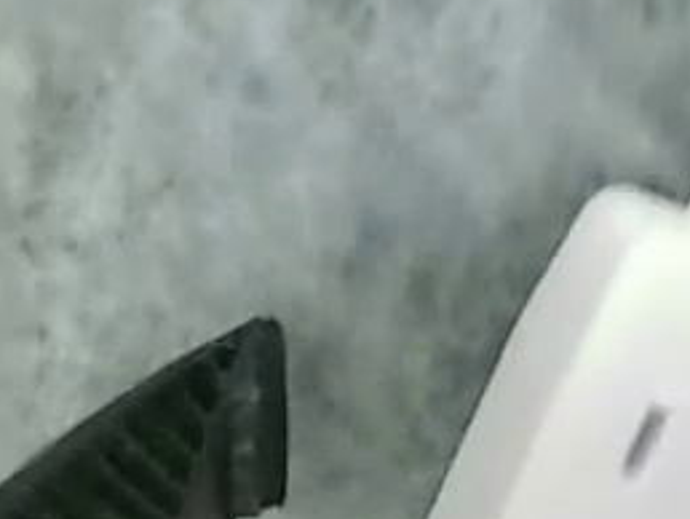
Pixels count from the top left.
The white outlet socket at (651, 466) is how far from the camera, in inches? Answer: 4.4 in.
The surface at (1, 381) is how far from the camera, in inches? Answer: 5.1 in.
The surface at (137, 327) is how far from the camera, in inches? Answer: 5.0 in.
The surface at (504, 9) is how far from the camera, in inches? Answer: 4.5 in.
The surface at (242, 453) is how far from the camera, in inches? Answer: 4.5 in.
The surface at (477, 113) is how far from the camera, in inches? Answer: 4.7 in.
